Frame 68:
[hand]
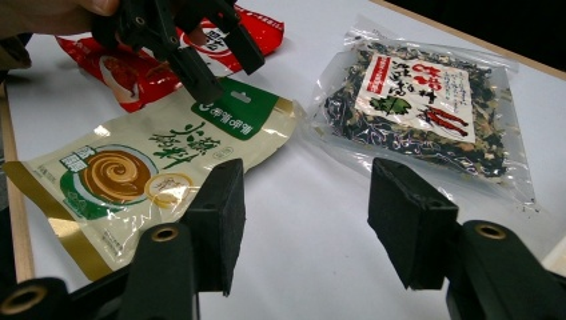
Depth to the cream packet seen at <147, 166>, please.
21.7 cm
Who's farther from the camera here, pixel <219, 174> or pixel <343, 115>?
Pixel <343, 115>
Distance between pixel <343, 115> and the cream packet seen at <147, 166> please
16.0 cm
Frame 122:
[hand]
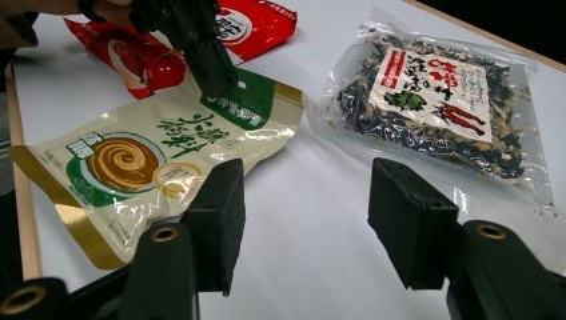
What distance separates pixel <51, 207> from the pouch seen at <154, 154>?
6.9 cm
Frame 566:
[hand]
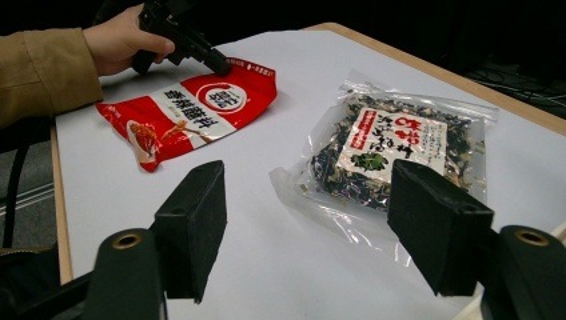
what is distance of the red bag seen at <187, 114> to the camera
37.8 cm
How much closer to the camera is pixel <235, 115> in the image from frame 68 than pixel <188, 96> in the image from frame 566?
16.3 cm
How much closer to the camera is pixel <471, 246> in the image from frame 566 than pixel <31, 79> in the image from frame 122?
20.1 cm
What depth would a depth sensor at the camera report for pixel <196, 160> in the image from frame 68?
22.4 cm
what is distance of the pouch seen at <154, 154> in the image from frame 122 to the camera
20.8 cm
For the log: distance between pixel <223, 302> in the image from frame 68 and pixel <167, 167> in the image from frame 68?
10.9 cm
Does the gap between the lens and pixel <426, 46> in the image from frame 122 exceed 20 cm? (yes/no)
Yes
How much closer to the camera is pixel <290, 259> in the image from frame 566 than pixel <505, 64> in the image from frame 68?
8.4 cm
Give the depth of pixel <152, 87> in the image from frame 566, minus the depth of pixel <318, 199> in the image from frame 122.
24.9 cm
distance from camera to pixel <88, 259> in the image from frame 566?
24.3 cm
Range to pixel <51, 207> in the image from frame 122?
18.3 cm
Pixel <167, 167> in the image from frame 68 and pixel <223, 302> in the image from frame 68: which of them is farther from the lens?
Pixel <167, 167> in the image from frame 68
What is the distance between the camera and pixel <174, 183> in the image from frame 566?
30.2 cm
